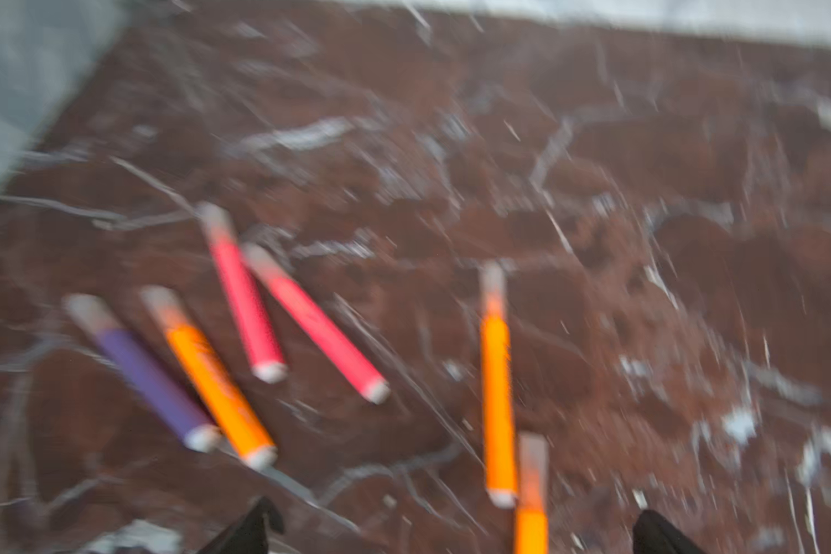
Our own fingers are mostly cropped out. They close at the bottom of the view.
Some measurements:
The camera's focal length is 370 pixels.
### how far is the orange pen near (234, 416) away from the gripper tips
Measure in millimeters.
166 millimeters

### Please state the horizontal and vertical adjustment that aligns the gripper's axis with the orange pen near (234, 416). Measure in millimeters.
left: 118 millimeters / down: 51 millimeters

